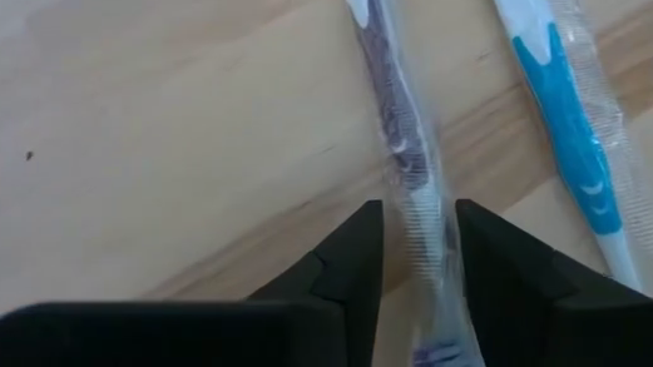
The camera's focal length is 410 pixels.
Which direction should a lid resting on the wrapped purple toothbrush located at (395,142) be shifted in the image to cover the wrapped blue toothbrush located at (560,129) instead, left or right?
right
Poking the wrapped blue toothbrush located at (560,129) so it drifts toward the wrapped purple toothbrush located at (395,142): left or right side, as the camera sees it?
right
